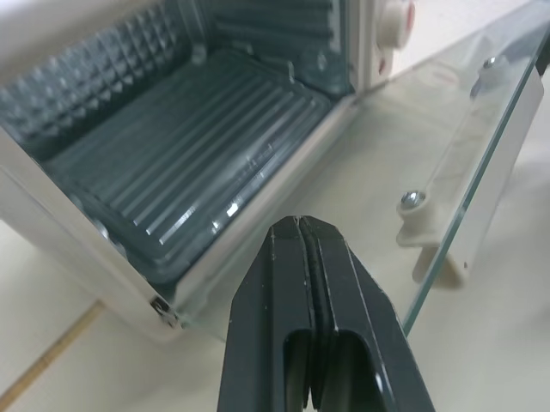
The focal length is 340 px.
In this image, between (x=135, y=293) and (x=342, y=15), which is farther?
(x=342, y=15)

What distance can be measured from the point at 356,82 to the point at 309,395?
268 millimetres

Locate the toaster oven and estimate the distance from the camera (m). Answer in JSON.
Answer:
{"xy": [172, 154], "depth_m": 0.258}

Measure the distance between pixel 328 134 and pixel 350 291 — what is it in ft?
0.687

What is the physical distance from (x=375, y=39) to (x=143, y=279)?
9.69 inches

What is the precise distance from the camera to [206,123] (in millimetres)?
278

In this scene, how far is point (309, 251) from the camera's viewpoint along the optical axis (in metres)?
0.073

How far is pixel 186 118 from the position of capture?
0.284m

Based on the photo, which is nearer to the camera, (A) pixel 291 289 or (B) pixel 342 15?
(A) pixel 291 289

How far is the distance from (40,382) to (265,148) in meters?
0.225

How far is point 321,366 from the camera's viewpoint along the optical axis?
0.061 meters

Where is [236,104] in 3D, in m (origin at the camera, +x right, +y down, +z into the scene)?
(-0.033, -0.089, 0.292)

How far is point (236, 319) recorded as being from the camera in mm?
62

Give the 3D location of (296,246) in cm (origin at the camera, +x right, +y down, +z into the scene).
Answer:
(0.5, 0.8, 7.3)

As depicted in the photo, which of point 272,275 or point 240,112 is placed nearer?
point 272,275

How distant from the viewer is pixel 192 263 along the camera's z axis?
0.198 m

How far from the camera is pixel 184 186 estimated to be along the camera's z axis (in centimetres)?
23.7

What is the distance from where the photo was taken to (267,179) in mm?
233
